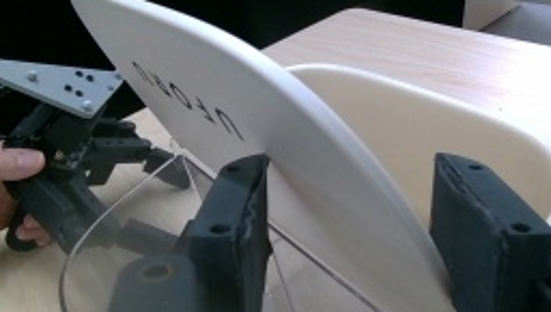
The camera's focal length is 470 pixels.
- How far off is the spot at (59,89) from the spot at (78,270)? Answer in centimeters. Leave out the unit.
= 14.1
- How far is the spot at (13,211) to the spot at (360,112)? Answer in centimeters. Leave out the unit.
= 29.5
- Does the spot at (399,72) or the spot at (360,112) sit farther from the camera?
= spot at (399,72)
- How far off is the spot at (485,13) from whoever took this picture? Answer in centimeters. Leave out the unit.
= 176.1
- How far back from the lens is the spot at (13,211)? Answer in centimeters. Leave out the unit.
= 37.9
- Looking at this photo, what's the depth of the spot at (59,89)? Answer in centimeters. Leave out the unit.
= 30.3
- For the spot at (420,263) and the spot at (78,270), which is farther from the camera?
= spot at (78,270)
